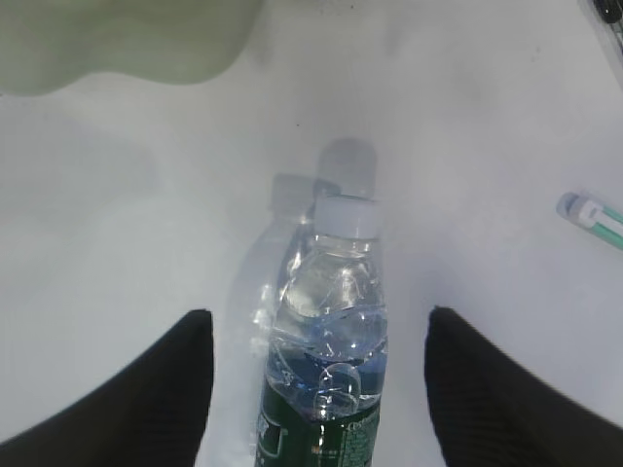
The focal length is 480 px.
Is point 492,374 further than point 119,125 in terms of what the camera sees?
No

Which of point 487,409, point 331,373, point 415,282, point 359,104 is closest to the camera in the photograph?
point 487,409

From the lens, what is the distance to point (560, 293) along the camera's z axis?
0.291 m

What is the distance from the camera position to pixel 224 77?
0.788ft

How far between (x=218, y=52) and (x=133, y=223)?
0.316 feet

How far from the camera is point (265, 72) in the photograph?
243 millimetres

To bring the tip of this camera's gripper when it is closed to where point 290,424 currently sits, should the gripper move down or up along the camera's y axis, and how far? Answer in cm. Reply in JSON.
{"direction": "down", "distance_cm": 6.5}

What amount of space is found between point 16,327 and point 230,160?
13.9cm

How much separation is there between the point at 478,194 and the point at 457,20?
0.307 ft

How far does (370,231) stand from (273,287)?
7.0cm

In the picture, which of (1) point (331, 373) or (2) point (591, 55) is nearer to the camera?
(1) point (331, 373)

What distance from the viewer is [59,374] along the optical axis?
0.254m

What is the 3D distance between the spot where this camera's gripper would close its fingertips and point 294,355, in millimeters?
108

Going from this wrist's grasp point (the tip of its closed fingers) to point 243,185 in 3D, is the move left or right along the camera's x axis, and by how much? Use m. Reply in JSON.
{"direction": "left", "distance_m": 0.038}

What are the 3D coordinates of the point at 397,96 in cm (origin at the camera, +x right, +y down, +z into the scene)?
(4.6, -6.4, 25.5)

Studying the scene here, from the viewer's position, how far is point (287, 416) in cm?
22.4

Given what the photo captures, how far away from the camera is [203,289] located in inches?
10.14

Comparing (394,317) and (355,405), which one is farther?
(394,317)

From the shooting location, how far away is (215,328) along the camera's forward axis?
263 millimetres

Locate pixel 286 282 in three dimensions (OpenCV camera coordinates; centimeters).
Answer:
(-1.4, 3.6, 26.5)

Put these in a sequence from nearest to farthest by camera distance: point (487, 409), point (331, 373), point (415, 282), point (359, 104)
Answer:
point (487, 409) < point (331, 373) < point (359, 104) < point (415, 282)

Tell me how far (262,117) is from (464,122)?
110 mm

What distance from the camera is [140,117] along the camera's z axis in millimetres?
237

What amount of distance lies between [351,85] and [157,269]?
0.141m

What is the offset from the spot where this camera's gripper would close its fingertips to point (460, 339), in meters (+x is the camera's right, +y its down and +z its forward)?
(0.029, -0.006, -0.020)

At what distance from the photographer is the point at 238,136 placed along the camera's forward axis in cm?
24.6

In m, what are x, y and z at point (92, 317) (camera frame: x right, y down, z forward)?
(-0.114, 0.052, 0.251)
